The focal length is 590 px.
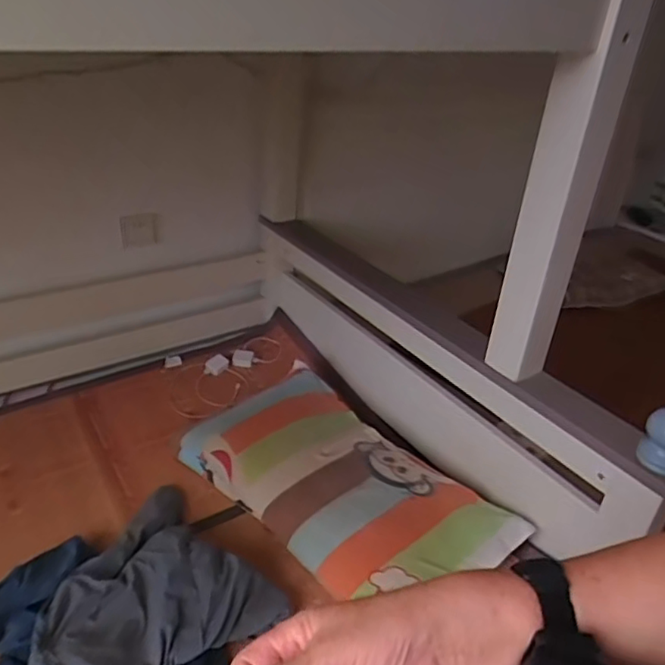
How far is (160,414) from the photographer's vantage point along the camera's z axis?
1.55 meters

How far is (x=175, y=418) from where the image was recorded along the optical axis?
5.060ft

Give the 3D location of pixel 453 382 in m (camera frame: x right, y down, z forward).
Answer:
(0.261, 0.109, 1.283)

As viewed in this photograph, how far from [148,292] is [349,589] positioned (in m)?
1.03

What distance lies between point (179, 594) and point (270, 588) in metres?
0.15

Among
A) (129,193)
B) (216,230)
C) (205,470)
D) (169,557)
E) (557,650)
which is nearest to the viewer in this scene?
(557,650)

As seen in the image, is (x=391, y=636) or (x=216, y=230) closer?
(x=391, y=636)

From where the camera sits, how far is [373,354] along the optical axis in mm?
1499

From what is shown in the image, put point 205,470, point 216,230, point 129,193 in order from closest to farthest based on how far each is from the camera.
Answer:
point 205,470 → point 129,193 → point 216,230

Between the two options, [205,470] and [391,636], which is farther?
[205,470]

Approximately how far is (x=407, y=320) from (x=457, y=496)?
0.38 meters

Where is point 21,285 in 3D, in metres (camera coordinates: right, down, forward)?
(-0.832, -0.127, 1.590)

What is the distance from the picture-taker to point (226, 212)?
168.3 cm

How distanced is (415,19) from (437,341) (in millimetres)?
703

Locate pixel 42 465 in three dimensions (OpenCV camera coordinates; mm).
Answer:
(-671, 307, 1373)

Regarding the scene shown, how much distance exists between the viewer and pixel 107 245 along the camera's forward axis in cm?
163.2

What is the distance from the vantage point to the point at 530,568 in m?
0.37

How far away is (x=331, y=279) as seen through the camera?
154.7 cm

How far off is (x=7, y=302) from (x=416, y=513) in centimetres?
119.9

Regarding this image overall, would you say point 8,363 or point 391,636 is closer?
point 391,636

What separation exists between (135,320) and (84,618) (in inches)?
37.23

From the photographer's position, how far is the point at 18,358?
64.16 inches

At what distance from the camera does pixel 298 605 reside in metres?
1.16
